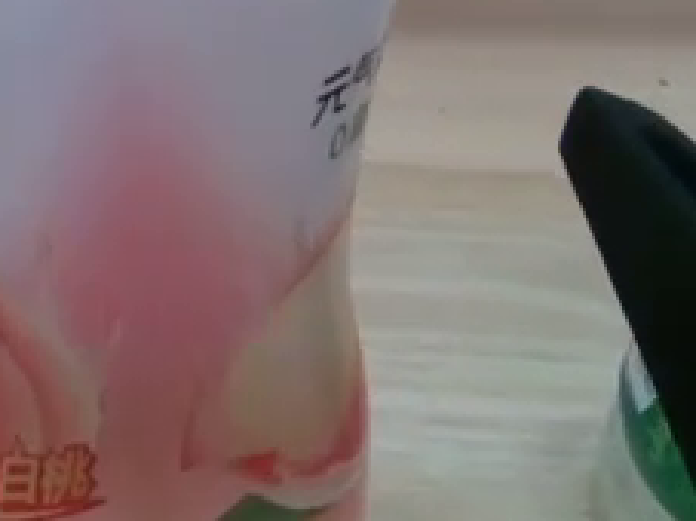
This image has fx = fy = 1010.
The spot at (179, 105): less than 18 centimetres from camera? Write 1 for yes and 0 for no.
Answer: 1
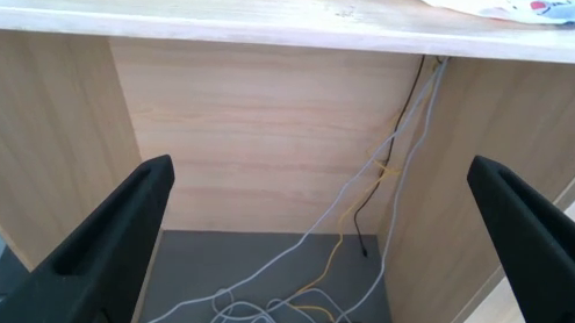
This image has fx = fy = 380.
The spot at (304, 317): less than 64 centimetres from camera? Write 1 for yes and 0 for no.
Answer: 0
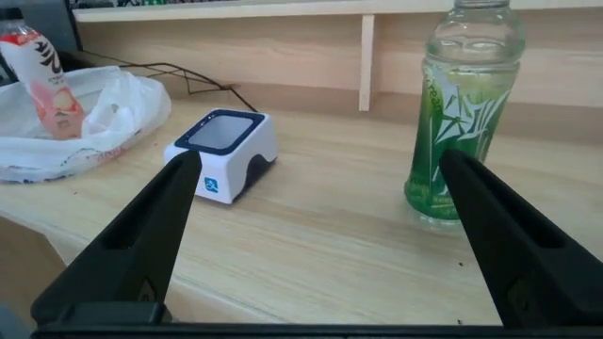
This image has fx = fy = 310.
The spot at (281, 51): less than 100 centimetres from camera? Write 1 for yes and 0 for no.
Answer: 1
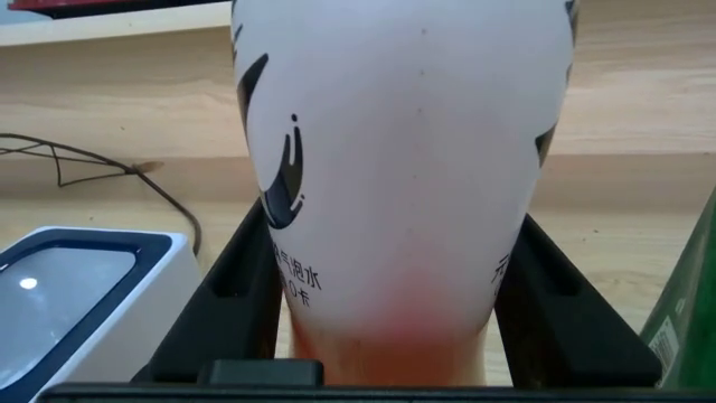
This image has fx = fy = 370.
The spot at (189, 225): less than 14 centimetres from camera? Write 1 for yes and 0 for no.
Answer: 0
